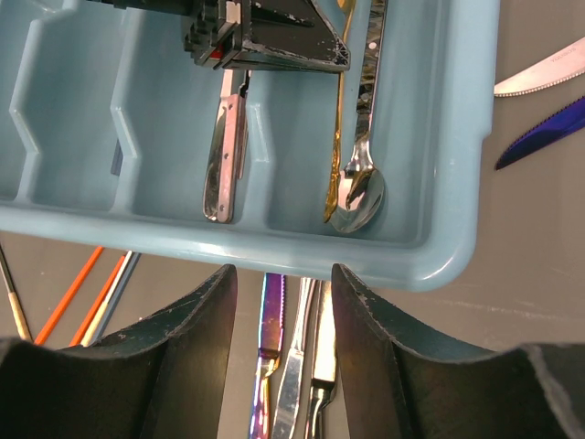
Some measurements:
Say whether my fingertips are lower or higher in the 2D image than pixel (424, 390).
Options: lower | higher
higher
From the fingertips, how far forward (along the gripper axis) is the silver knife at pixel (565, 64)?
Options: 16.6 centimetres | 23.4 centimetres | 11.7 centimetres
16.6 centimetres
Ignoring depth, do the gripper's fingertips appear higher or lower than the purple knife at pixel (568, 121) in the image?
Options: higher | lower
lower
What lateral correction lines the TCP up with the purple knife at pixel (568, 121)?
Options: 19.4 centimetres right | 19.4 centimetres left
19.4 centimetres right
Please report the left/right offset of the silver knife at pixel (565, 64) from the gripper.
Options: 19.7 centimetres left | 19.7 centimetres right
19.7 centimetres right
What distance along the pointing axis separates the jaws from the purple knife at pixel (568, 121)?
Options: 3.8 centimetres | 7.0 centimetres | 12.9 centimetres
12.9 centimetres
